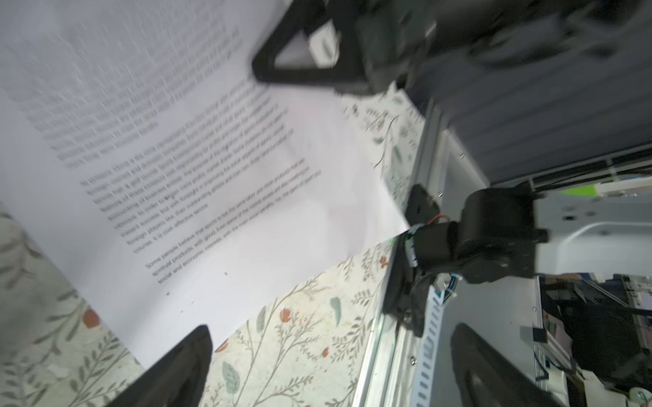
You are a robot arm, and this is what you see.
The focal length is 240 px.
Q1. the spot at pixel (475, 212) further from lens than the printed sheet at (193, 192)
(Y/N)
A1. Y

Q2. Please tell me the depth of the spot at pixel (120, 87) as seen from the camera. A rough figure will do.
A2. approximately 17 centimeters

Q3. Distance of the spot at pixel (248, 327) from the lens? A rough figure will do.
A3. approximately 20 centimeters

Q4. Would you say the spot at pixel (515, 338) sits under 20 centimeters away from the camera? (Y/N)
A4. N

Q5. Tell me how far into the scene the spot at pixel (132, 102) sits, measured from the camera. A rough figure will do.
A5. approximately 17 centimeters

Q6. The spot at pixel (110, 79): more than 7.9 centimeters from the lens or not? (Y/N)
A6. Y

